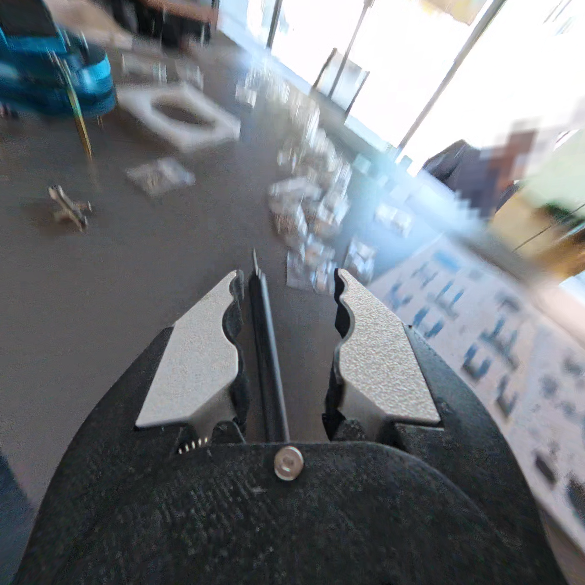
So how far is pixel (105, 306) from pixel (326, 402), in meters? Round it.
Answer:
Roughly 0.18 meters.
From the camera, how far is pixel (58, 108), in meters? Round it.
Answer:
It's about 0.22 meters away.
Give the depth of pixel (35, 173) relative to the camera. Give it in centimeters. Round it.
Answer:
The camera is 22 centimeters from pixel (35, 173).
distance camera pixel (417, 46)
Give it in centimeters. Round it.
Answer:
I'd estimate 262 centimeters.
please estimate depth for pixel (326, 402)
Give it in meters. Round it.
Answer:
The depth is 0.20 meters.
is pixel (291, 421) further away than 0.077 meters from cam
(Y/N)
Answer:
Y
